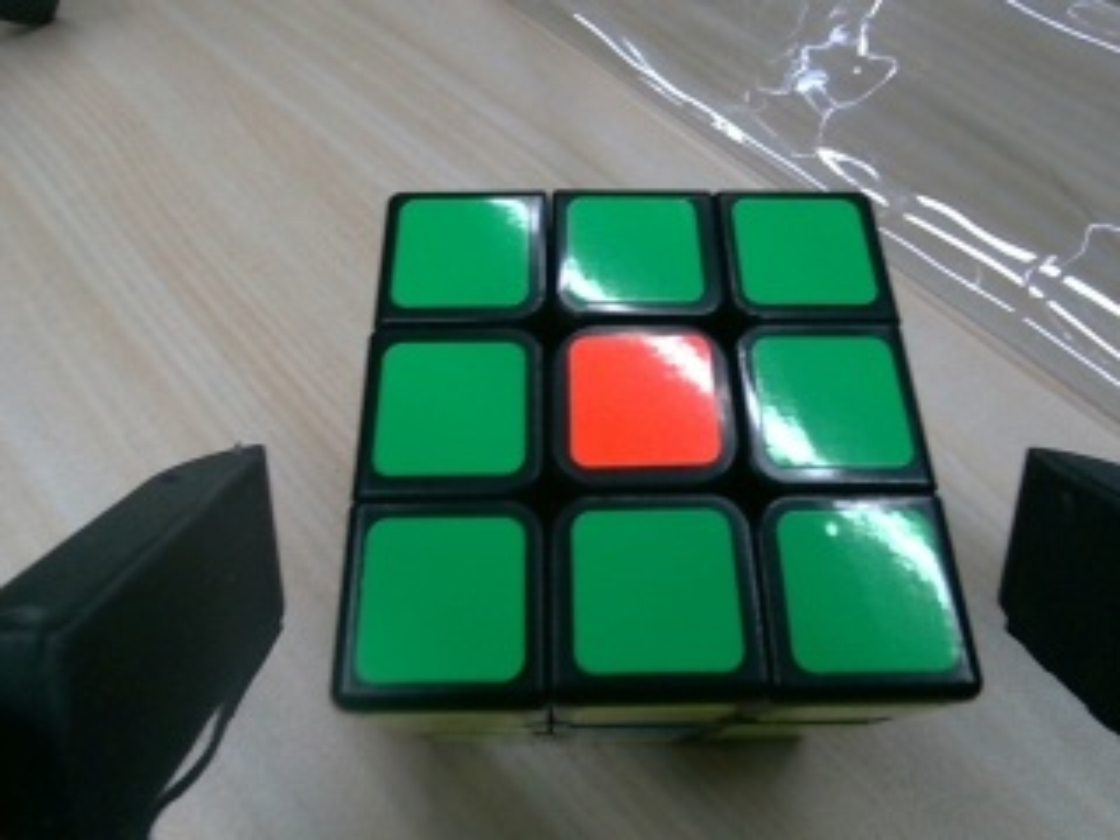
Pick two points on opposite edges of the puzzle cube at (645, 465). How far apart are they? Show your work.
Actual size: about 5.5 cm
Opposite edges: (358, 465), (929, 465)
Size in the image = 929 - 358 = 571 px
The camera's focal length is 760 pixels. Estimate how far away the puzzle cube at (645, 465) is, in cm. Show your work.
Distance from the camera = focal length * actual size / size in the image = 760 * 5.5 / 571 = 7.3 cm
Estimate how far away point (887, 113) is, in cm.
17.1
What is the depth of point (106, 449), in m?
0.135
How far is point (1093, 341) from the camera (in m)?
0.145
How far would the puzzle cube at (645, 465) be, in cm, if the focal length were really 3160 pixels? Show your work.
Distance from the camera = focal length * actual size / size in the image = 3160 * 5.5 / 571 = 30.4 cm
